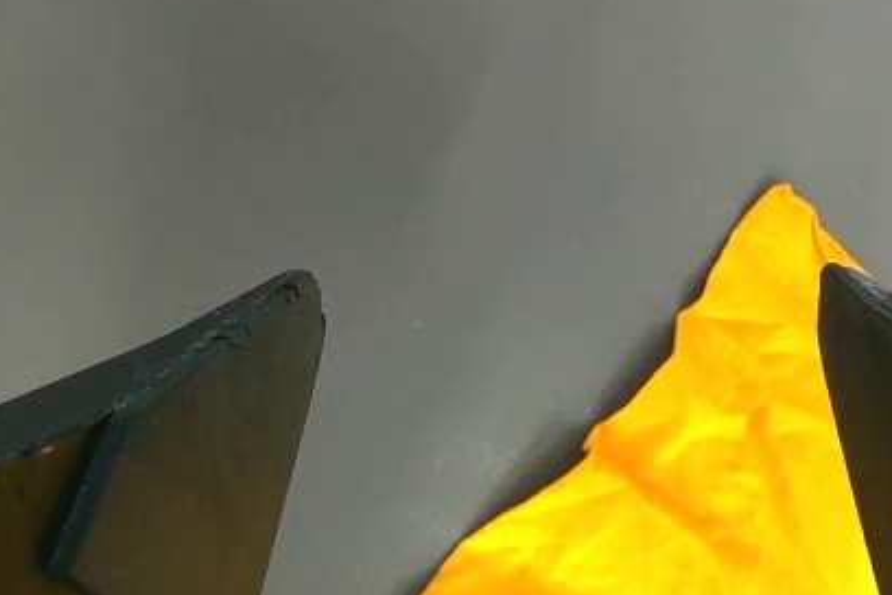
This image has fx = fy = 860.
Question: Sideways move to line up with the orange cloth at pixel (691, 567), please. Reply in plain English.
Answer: About 3.9 cm right, I think.

